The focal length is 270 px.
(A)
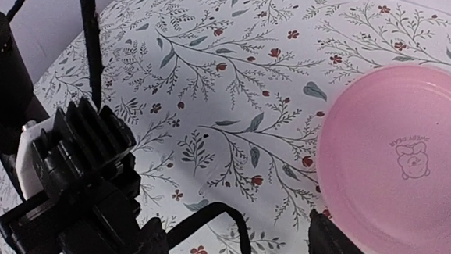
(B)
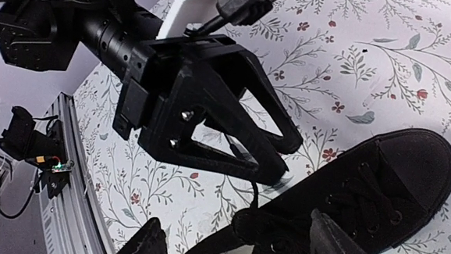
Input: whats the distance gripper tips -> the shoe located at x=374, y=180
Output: about 11.7 cm
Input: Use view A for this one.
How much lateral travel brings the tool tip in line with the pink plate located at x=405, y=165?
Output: 16.1 cm right
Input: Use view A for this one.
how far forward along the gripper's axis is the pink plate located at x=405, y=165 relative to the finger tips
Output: about 9.8 cm
